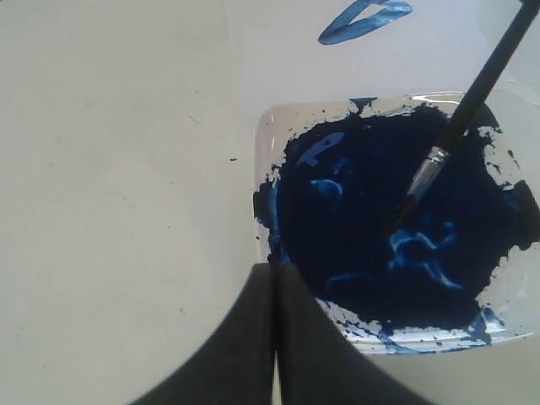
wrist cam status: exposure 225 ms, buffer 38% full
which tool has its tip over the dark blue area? a brush
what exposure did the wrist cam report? The wrist cam reported an exposure of 225 ms.
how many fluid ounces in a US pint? 16 fluid ounces
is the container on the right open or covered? open
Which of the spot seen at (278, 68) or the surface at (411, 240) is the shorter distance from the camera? surface at (411, 240)
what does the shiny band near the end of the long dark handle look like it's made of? metal
